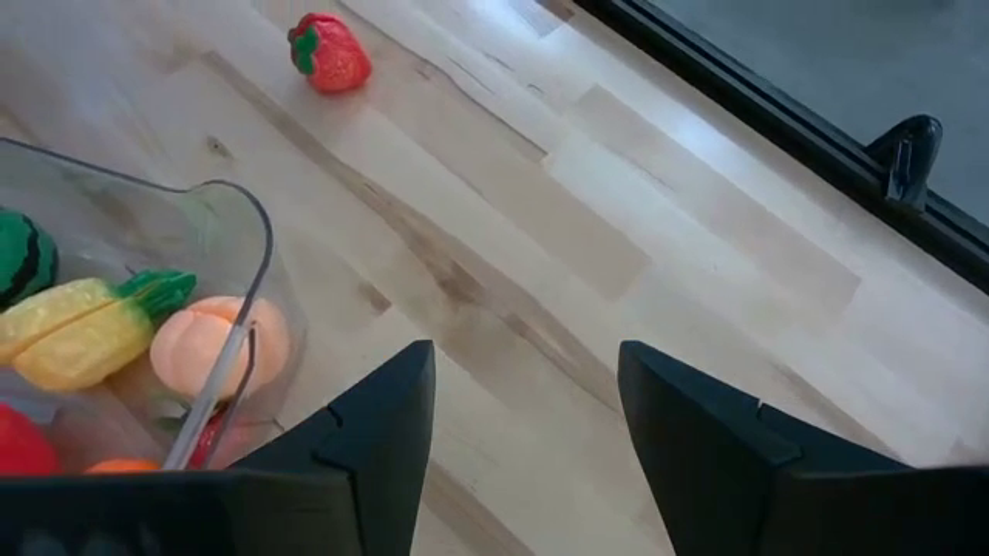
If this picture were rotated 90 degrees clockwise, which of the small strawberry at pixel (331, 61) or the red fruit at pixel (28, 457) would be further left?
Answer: the red fruit
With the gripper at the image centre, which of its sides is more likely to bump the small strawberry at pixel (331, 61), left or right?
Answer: left
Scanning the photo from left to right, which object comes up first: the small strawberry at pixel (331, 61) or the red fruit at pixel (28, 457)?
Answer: the red fruit
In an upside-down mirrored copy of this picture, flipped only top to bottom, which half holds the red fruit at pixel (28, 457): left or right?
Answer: left
